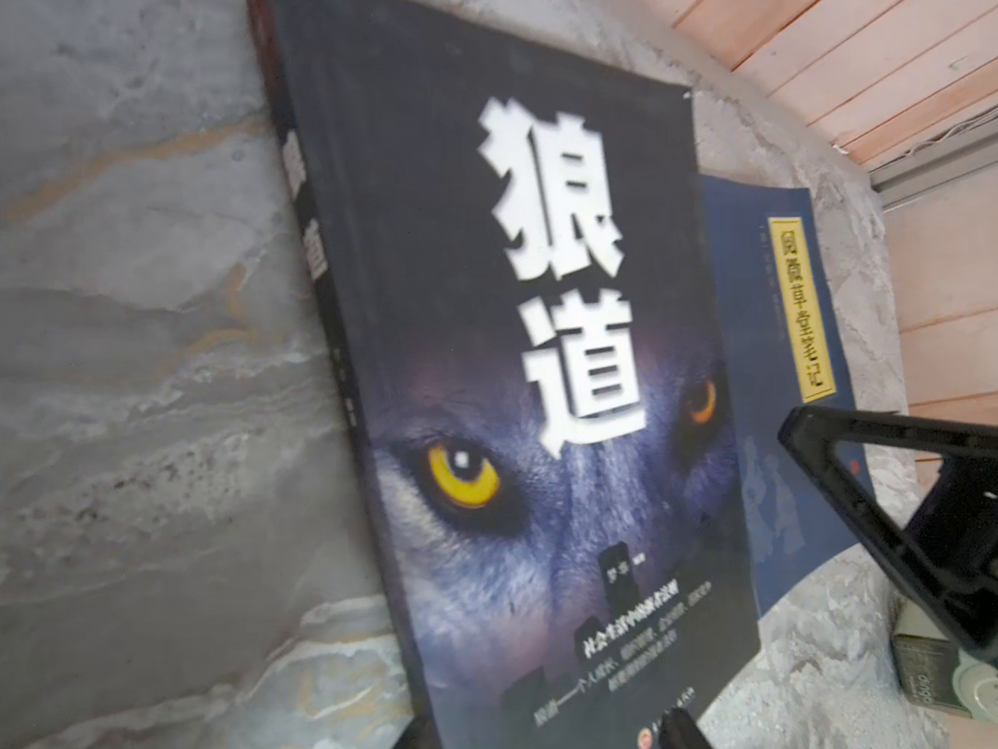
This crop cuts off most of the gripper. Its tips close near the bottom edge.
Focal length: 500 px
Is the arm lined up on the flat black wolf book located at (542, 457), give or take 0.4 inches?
no
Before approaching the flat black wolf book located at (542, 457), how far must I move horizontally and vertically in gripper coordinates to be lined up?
left: 0.1 inches and up: 0.9 inches
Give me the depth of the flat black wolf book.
5.4 inches
